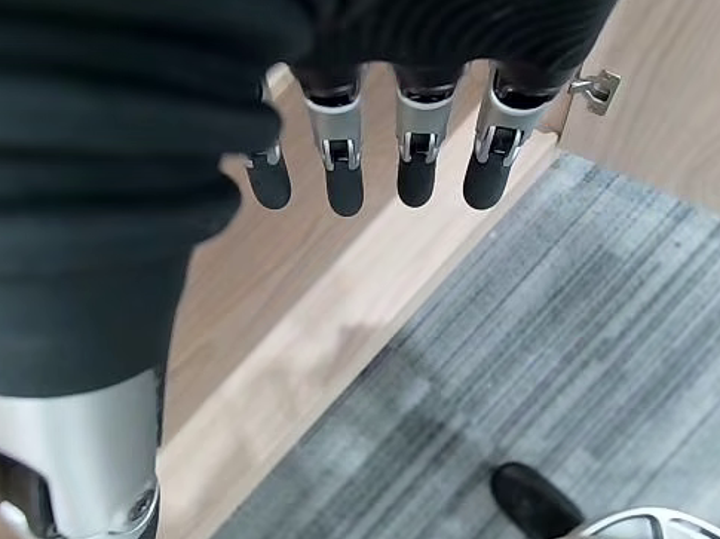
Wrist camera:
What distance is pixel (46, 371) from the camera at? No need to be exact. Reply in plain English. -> The camera is 6cm from pixel (46, 371).
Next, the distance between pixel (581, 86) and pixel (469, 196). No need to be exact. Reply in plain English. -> Just about 44cm.
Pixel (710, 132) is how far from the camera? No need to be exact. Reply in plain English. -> Depth: 51cm.
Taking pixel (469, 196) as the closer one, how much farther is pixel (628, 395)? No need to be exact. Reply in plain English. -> Pixel (628, 395) sits 40cm further back.
